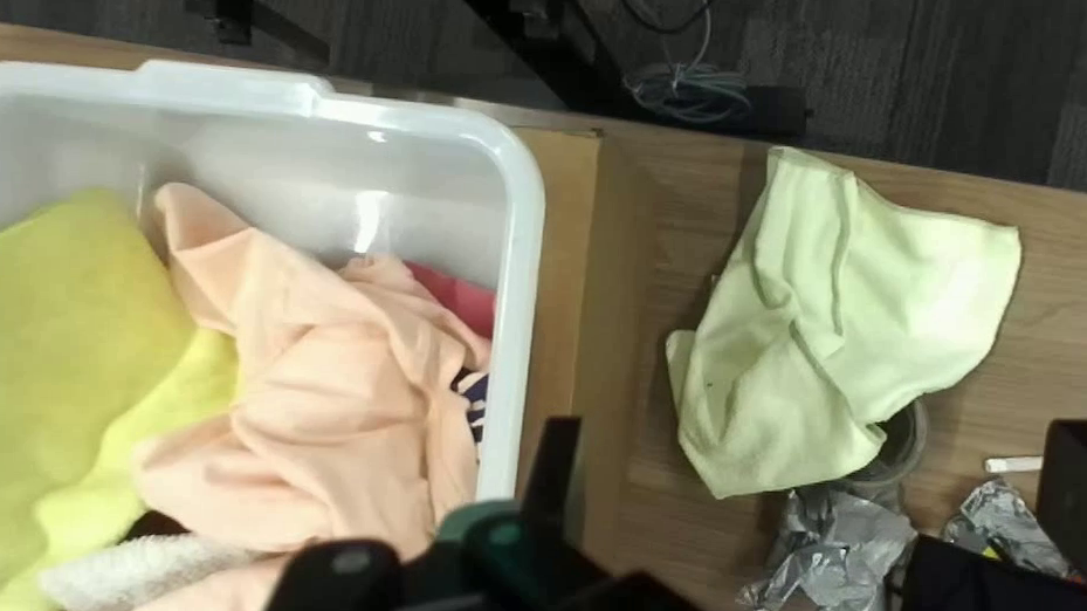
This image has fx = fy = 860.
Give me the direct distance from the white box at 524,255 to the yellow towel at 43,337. The distance of the white box from the yellow towel at 43,337 is about 232 millimetres.
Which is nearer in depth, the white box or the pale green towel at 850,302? Between the white box and the pale green towel at 850,302, the one that comes first in depth is the white box.
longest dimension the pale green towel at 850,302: Lengthwise, the pale green towel at 850,302 comes in at around 251 millimetres.
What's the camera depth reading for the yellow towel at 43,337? From the viewpoint of this photo, the yellow towel at 43,337 is 387 millimetres away.
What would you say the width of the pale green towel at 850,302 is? The pale green towel at 850,302 measures 178 millimetres across.
